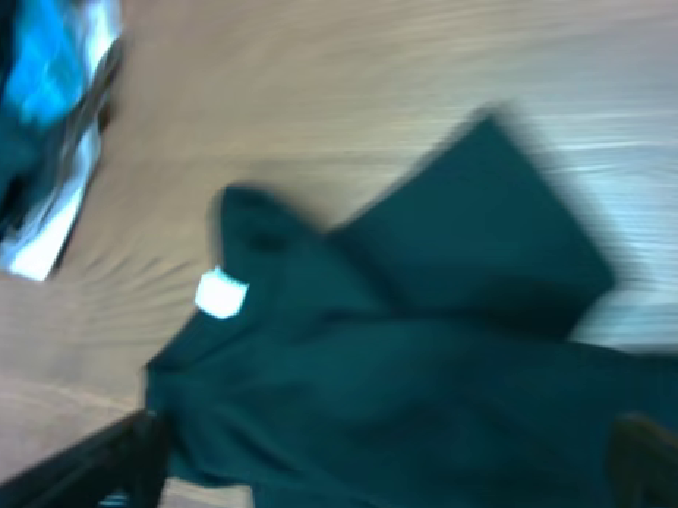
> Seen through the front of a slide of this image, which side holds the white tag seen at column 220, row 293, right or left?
Left
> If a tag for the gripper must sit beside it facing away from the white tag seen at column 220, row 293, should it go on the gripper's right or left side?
Right
